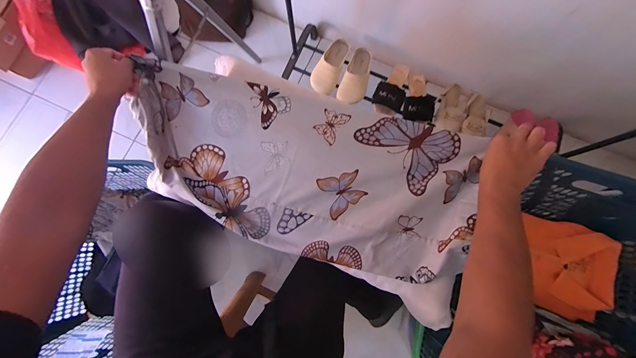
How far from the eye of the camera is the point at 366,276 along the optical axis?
0.58 meters

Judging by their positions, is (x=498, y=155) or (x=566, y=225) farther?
(x=566, y=225)

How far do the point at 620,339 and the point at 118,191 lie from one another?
1542 millimetres

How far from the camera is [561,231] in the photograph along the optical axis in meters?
0.70

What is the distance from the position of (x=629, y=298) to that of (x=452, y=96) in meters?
0.75

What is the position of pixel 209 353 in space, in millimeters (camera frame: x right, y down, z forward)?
(-188, 303, 492)

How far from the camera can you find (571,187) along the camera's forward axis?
1.959 feet

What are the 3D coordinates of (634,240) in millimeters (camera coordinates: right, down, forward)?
(728, 141, 650)

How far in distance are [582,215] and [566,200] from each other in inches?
4.75

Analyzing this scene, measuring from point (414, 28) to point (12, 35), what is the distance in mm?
1580

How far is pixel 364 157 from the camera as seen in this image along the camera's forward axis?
58.3 centimetres

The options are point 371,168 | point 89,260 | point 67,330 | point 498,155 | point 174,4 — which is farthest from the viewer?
point 174,4

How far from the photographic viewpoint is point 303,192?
585 mm

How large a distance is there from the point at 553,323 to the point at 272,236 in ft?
2.05

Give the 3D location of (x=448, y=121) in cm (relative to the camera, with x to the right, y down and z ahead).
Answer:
(48.3, -21.2, 104.6)

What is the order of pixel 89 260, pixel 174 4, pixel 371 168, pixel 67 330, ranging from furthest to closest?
pixel 174 4 > pixel 89 260 > pixel 67 330 > pixel 371 168

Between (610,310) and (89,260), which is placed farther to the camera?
(89,260)

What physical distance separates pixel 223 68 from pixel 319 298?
1.890ft

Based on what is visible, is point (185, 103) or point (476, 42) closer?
point (185, 103)

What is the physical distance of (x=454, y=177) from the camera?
55.8cm

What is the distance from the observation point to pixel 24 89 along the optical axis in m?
1.26

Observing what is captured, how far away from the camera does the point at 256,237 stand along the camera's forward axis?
1.891 feet

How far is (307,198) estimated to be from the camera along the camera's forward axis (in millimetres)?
585
